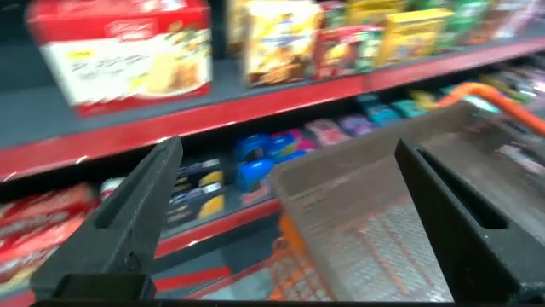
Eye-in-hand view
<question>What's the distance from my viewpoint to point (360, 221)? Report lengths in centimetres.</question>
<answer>53.8 cm</answer>
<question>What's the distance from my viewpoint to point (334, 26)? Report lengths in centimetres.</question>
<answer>64.1 cm</answer>
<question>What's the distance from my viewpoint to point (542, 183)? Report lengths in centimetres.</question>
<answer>58.1 cm</answer>
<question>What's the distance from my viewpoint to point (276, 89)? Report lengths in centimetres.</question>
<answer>53.3 cm</answer>
